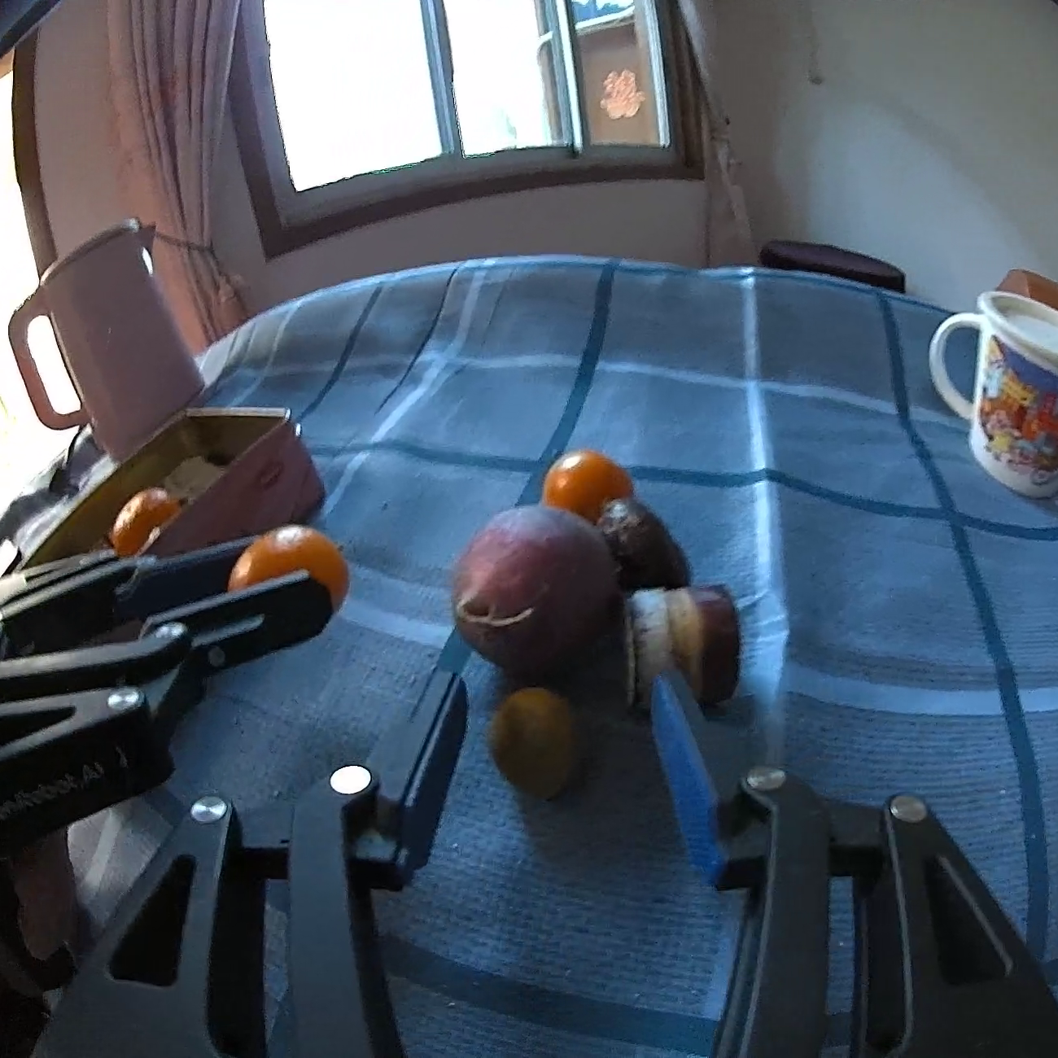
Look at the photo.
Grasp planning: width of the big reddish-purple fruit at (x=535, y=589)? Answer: I'd put it at 1.8 in.
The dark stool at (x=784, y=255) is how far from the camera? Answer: Somewhere near 59.6 in.
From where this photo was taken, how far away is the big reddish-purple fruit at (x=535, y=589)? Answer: Looks like 4.9 in.
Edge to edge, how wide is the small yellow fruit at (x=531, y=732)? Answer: About 0.9 in.
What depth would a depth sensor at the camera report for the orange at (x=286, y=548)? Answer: That's 5.2 in.
